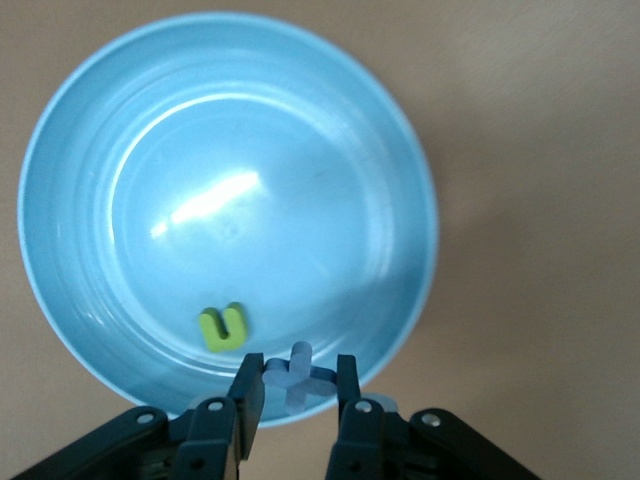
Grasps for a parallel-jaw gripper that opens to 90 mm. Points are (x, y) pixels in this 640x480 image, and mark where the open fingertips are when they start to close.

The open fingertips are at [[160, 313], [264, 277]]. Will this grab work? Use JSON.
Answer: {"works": false, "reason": "slips"}

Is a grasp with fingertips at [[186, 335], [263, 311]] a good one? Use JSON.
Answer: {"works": true}

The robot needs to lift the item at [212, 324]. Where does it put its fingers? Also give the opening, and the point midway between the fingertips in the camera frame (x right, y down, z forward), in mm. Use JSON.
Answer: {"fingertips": [[185, 336], [266, 317]], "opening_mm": 46, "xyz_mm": [-53, 45, 210]}

